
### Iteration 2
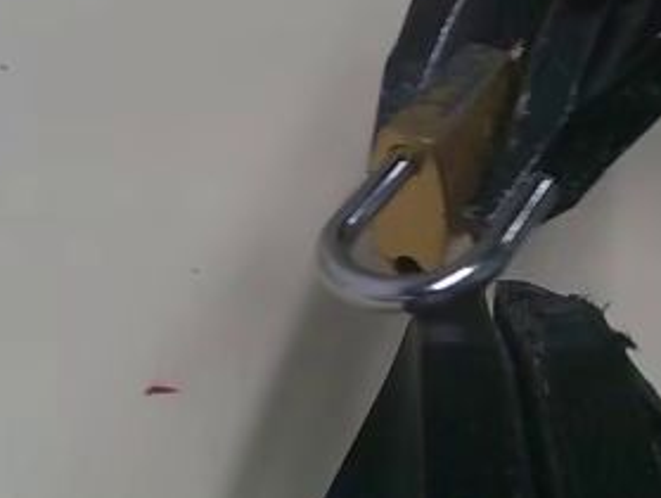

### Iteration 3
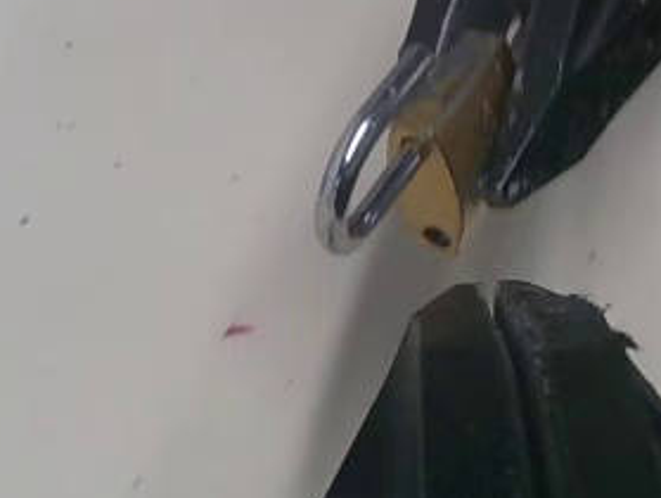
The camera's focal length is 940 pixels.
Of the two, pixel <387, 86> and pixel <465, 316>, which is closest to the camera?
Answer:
Pixel <465, 316>
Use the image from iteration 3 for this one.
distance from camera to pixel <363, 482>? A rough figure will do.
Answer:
7 centimetres
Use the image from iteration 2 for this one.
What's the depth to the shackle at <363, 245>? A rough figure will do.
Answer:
10 centimetres
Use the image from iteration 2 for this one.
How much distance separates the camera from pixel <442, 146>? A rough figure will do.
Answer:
10 centimetres
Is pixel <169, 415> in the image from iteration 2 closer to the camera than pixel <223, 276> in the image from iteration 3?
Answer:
Yes
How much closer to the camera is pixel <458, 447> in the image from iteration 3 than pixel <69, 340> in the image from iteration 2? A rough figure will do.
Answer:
15 centimetres
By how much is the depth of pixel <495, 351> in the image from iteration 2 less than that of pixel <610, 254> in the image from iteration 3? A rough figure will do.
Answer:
15 centimetres
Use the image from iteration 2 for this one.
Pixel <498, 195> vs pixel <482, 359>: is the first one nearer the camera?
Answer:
No
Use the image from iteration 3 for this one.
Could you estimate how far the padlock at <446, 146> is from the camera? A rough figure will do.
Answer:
12 centimetres
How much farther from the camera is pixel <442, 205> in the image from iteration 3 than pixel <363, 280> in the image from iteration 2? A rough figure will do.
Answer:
4 centimetres
